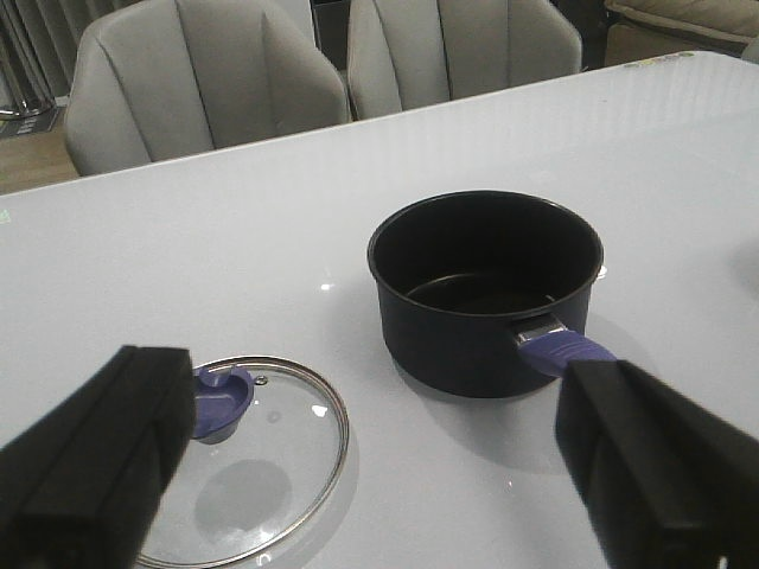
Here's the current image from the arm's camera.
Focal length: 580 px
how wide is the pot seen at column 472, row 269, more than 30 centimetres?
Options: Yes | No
No
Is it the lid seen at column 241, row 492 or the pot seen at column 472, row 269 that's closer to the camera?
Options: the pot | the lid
the lid
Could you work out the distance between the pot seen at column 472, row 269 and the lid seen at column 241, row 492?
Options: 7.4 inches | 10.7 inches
10.7 inches
